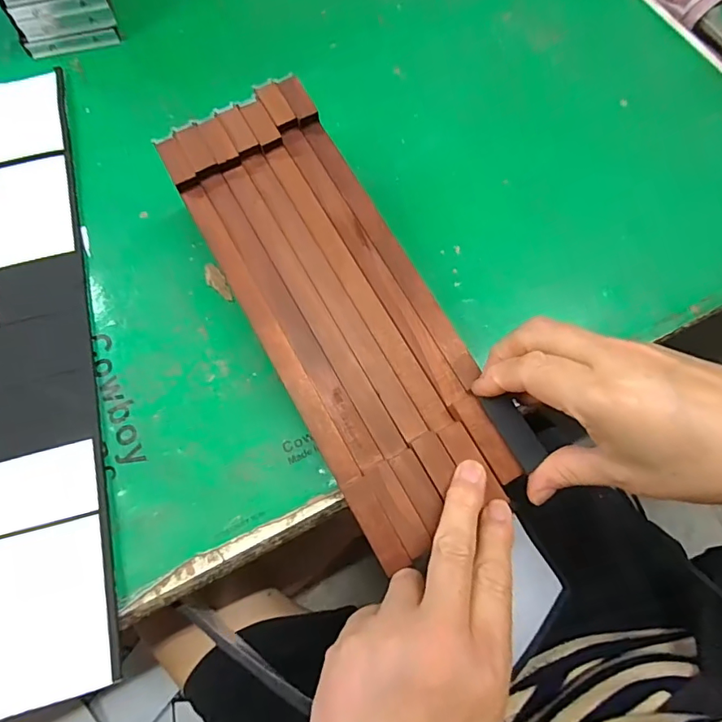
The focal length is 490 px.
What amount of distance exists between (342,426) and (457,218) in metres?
0.198

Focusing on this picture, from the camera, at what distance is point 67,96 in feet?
1.398

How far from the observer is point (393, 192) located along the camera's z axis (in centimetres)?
38.9

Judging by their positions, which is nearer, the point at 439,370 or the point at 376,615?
the point at 376,615

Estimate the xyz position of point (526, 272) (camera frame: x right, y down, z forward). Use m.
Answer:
(0.125, -0.067, 0.368)

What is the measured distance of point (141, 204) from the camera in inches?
15.32

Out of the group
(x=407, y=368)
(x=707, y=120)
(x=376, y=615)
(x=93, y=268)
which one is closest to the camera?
(x=376, y=615)

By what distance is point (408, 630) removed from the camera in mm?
211

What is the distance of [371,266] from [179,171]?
0.135 meters

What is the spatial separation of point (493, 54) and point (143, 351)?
39.6 cm

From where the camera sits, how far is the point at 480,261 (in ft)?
1.211

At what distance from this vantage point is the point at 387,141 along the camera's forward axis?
1.337 ft

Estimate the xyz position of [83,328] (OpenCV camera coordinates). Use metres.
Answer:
(-0.201, -0.023, 0.353)

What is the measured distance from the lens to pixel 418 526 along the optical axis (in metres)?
0.261

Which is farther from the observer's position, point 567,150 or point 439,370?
point 567,150

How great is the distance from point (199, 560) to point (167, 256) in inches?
8.68

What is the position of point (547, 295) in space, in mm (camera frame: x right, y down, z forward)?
(138, -48, 361)

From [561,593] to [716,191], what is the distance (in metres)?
0.332

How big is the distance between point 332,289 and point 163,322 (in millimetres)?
138

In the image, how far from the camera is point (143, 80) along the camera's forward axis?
44.1 cm

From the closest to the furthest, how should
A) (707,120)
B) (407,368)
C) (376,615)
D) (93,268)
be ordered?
(376,615) < (407,368) < (93,268) < (707,120)

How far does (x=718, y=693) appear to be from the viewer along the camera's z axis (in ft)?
0.903
